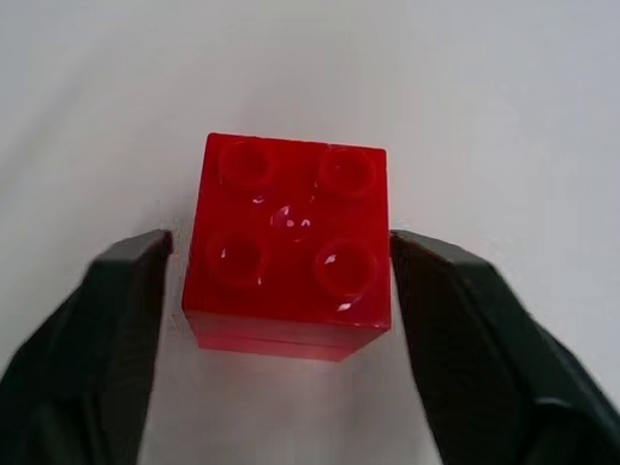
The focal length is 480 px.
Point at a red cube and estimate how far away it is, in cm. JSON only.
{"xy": [288, 267], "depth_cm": 8.2}
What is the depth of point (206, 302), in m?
0.084
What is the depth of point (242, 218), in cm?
8.3
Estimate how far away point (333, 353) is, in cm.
10.1
